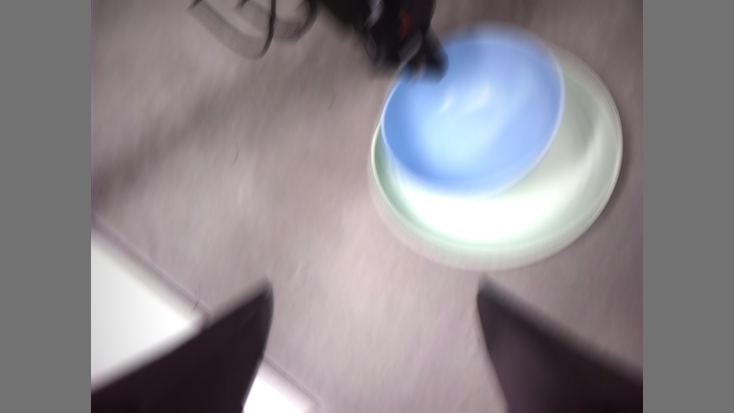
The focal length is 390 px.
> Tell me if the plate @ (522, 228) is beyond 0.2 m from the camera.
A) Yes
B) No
A) Yes
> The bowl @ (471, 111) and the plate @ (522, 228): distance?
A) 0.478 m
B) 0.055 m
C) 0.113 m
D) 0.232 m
C) 0.113 m
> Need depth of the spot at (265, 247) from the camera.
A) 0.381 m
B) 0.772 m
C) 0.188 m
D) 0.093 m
A) 0.381 m
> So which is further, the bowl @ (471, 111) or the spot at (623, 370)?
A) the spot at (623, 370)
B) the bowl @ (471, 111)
B) the bowl @ (471, 111)
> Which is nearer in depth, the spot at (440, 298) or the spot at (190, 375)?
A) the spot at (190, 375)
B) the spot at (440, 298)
A) the spot at (190, 375)
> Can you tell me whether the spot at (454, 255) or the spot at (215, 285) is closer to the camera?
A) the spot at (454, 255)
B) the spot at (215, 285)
A) the spot at (454, 255)
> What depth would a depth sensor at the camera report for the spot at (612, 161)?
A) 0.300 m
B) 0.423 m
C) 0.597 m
A) 0.300 m
